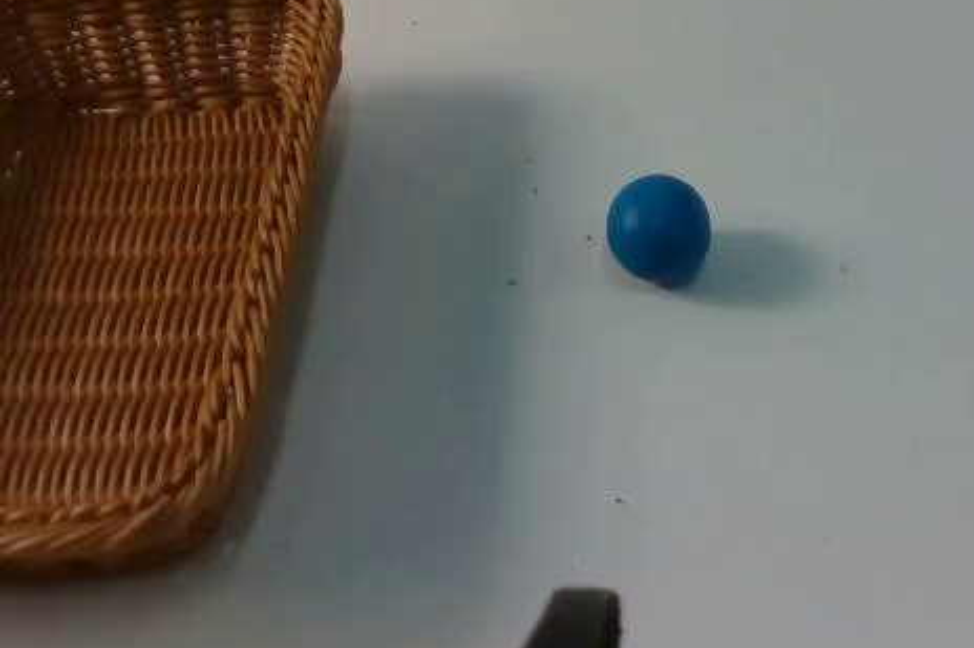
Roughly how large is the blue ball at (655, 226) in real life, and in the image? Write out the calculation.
Physical size ≈ 4.2 cm
Edges: (609, 210), (708, 245)
Size in pixels = √((708 - 609)² + (245 - 210)²) = 105 px
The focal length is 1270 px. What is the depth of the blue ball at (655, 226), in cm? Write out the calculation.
Distance from the camera = focal length · physical size / size in pixels = 1270 · 4.2 / 105 = 50.8 cm
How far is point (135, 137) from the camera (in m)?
0.59
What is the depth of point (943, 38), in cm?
62.1
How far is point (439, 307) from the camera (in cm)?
53.1
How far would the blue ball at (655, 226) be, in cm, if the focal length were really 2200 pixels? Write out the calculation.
Distance from the camera = focal length · physical size / size in pixels = 2200 · 4.2 / 105 = 88.0 cm
